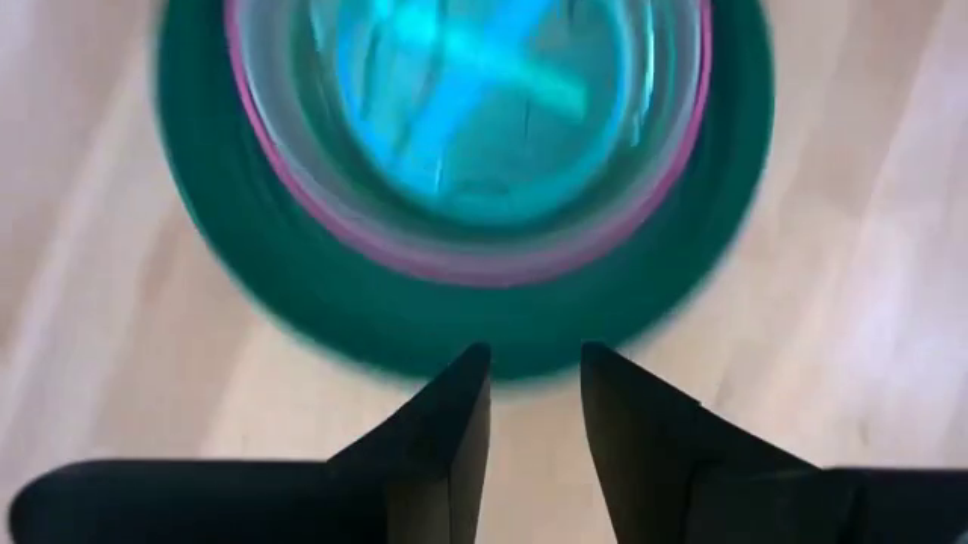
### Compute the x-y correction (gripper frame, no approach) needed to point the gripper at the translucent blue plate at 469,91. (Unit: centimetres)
left: 1.8 cm and up: 5.9 cm

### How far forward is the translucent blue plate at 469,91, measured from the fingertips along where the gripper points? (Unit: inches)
approximately 4.9 in

